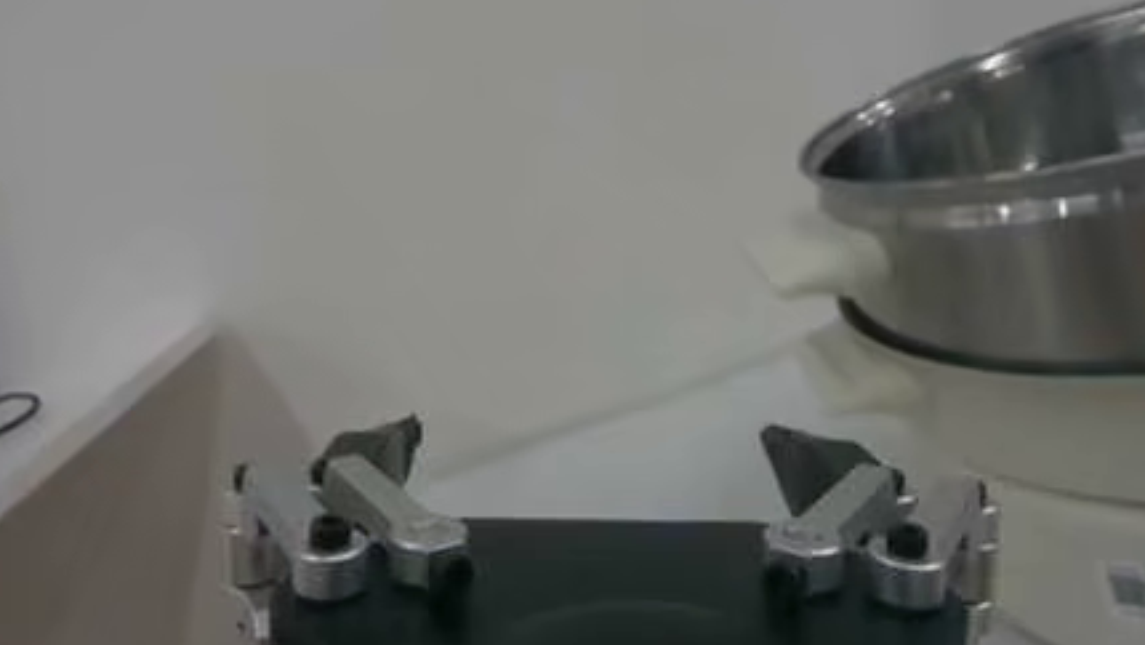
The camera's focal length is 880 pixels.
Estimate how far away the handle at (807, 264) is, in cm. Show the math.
Actual size ≈ 4.4 cm
Edge pixels: (772, 284), (865, 232)
Size in the image = √((865 − 772)² + (284 − 232)²) = 107 px
Distance from the camera = focal length × actual size / size in the image = 880 × 4.4 / 107 = 36.2 cm
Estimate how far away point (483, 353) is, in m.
0.774
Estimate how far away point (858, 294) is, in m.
0.368
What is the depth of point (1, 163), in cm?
76.9
